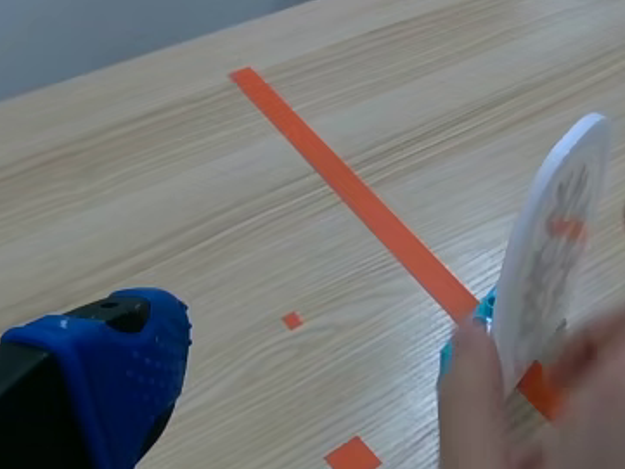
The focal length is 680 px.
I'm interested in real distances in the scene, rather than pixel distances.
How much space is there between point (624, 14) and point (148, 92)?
406 mm

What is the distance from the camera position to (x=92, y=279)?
1.353ft

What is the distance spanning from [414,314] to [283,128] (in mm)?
188

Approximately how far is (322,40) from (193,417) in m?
0.35

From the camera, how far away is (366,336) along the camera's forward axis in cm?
36.7

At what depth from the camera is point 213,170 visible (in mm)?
472

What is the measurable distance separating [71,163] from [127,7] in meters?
0.94

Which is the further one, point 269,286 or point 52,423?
point 269,286

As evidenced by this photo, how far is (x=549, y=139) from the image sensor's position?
0.47 m

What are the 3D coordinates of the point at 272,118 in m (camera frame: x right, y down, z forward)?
(-0.027, -0.083, 0.508)

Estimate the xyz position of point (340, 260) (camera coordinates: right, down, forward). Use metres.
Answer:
(0.017, 0.016, 0.408)

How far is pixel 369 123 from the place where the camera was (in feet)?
1.63

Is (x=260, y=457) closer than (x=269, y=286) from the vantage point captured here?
Yes

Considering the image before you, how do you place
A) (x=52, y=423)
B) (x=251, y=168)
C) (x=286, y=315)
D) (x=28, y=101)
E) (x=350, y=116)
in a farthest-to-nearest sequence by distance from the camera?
(x=28, y=101) → (x=350, y=116) → (x=251, y=168) → (x=286, y=315) → (x=52, y=423)

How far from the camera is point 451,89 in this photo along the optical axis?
20.51 inches

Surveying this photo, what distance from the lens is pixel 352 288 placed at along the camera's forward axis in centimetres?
39.2

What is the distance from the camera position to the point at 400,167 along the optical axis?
0.46 m
